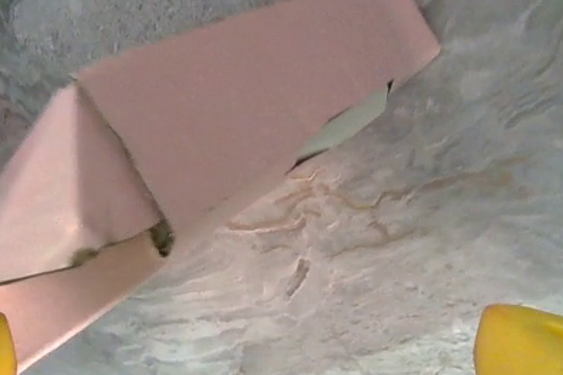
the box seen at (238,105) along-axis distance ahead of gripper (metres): 0.030
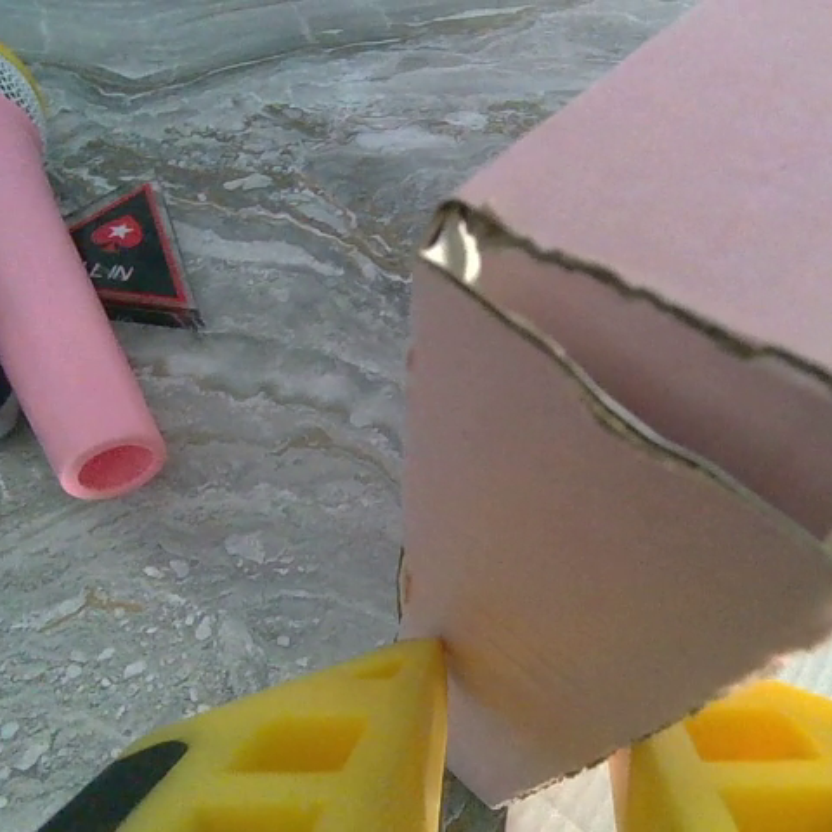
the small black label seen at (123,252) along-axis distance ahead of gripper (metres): 0.139
